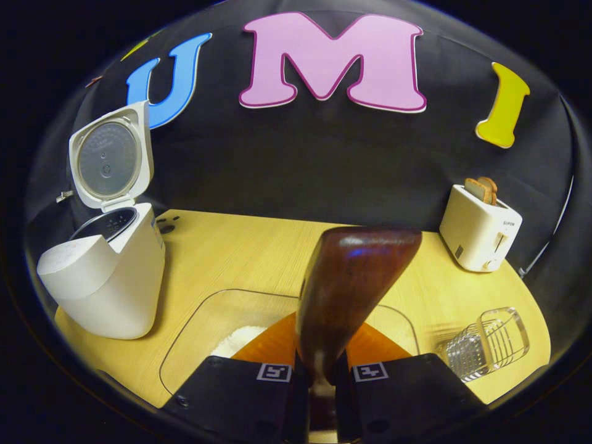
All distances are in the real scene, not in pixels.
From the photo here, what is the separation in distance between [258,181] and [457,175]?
496 millimetres

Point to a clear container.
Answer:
(195, 333)

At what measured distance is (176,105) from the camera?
293mm

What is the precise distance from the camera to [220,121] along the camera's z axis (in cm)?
34.8

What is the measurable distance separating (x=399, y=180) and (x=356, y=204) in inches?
4.95

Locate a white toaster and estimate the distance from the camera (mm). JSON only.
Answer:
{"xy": [479, 231], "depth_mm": 261}

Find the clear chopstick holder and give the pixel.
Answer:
(489, 345)

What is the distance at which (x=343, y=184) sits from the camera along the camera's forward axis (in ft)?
1.417

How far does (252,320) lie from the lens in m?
0.259

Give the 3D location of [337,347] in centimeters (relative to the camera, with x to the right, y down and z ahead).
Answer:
(1.7, 6.1, 6.8)

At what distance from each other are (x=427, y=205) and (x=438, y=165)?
0.413 ft

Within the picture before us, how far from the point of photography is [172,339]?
208mm

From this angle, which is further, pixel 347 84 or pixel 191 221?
pixel 191 221

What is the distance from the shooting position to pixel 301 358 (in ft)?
0.247

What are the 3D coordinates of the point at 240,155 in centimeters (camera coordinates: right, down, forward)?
(-13.0, -17.1, 41.6)

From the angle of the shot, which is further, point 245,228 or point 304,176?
point 245,228

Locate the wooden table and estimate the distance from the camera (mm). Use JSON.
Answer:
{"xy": [238, 253], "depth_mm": 418}

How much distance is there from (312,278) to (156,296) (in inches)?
13.72

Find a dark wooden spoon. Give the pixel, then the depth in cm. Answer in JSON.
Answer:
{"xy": [356, 271], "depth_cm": 5.5}

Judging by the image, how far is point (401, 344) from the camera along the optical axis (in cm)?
19.0

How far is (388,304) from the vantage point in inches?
10.39

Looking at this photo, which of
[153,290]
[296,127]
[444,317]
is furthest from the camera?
[296,127]

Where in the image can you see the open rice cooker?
[108, 277]
